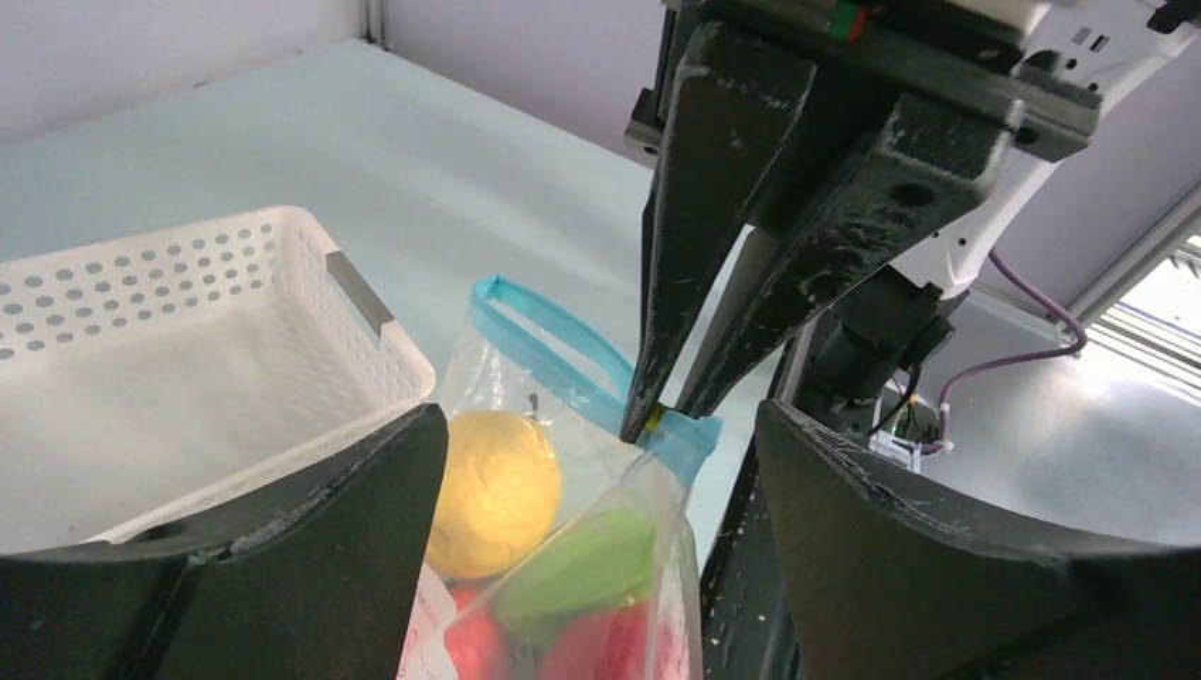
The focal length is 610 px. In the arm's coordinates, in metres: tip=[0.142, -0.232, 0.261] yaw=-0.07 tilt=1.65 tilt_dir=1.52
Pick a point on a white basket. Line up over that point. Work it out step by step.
White basket: at (170, 284)
Where the gripper would land: below the image
Error right in the image ≈ -0.264 m
Error up in the image ≈ 0.235 m
Image right, in the arm's axes = (cos(yaw), sin(yaw)) = (cos(-0.07), sin(-0.07)) = (0.998, -0.070)
Image up, in the arm's axes = (-sin(yaw), cos(yaw)) = (0.070, 0.998)
Move = error right × image right + error up × image up = -0.264 × (0.998, -0.070) + 0.235 × (0.070, 0.998) = (-0.247, 0.253) m
Target = tip + move = (0.142, -0.232) + (-0.247, 0.253) = (-0.105, 0.021) m
Distance to move = √((-0.247)² + 0.253²) = 0.354 m
Already lined up (within 0.02 m)? 0.354 ≥ 0.02, so no
